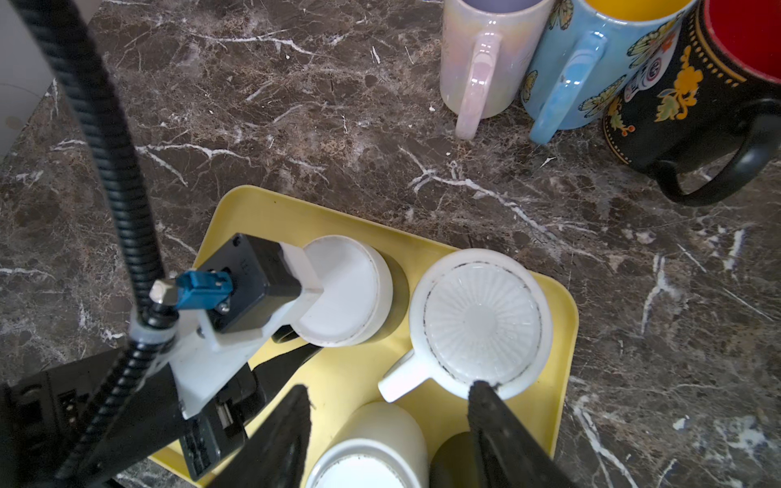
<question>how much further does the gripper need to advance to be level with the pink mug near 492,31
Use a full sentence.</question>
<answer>Along where the gripper points, the separation between its tips and the pink mug near 492,31 is 18 centimetres.</answer>
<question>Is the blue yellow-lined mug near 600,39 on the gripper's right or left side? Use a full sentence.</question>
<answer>Aligning the TCP with the blue yellow-lined mug near 600,39 requires a shift to the right.</answer>
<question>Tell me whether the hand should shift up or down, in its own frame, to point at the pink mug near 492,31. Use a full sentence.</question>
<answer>To aim directly at the pink mug near 492,31, the end effector must shift, in its own frame, up.</answer>
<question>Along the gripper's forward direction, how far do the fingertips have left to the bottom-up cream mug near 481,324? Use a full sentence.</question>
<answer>The axial distance from the jaws to the bottom-up cream mug near 481,324 is 7 centimetres.</answer>
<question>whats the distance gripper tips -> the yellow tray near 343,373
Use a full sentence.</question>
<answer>Right now, the yellow tray near 343,373 is 19 centimetres from the gripper tips.</answer>
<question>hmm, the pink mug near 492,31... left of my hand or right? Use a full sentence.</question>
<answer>The pink mug near 492,31 is positioned to the gripper's right.</answer>
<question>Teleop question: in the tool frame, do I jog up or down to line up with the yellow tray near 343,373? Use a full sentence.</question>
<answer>To aim directly at the yellow tray near 343,373, the end effector must shift, in its own frame, down.</answer>
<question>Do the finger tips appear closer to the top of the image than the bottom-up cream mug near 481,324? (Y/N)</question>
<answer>N.</answer>
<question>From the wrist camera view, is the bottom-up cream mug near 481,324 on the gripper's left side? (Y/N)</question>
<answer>N</answer>
